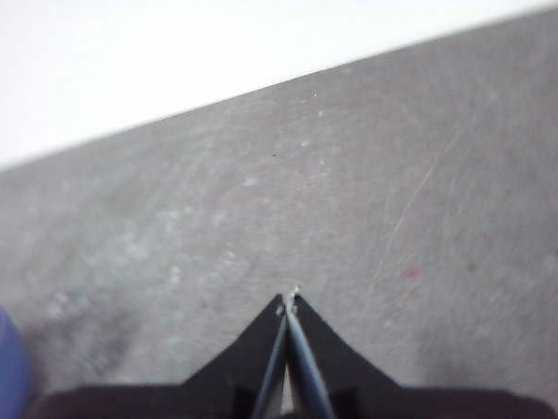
Query: The gripper should point straight at the blue bowl at (x=1, y=375). How far must it move in each in-plane direction?
(a) right 0.165 metres / down 0.098 metres
(b) left 0.165 metres / down 0.098 metres
(c) right 0.165 metres / up 0.098 metres
(d) left 0.165 metres / up 0.098 metres
Result: (b) left 0.165 metres / down 0.098 metres
Query: After a 0.059 metres push forward along its pointing axis, is the end effector still shy of the blue bowl at (x=1, y=375)?
(a) No
(b) Yes
Result: (b) Yes
